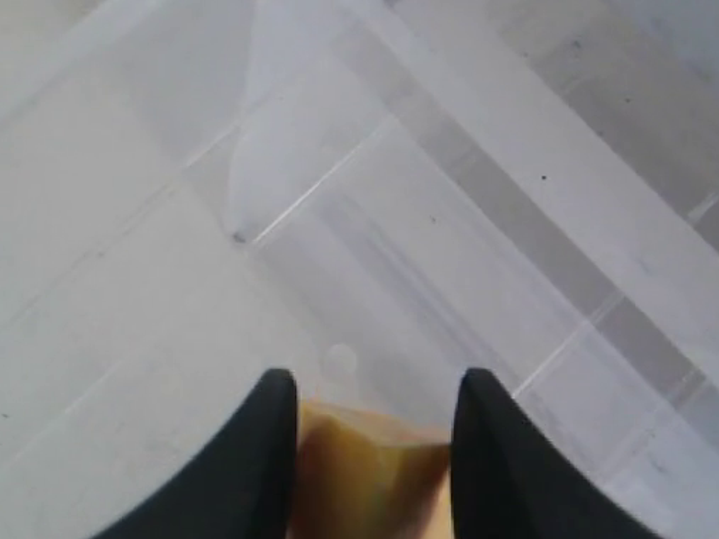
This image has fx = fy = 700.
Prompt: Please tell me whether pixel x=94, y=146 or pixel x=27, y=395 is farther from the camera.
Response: pixel x=94, y=146

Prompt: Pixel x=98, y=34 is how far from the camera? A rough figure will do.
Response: 34 cm

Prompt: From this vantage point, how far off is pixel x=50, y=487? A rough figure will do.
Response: 26 cm

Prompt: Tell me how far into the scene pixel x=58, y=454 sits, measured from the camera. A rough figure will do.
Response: 27 cm

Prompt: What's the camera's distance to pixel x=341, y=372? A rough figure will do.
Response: 29 cm

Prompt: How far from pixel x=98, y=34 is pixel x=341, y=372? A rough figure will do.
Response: 20 cm

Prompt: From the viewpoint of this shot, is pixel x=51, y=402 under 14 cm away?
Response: nope

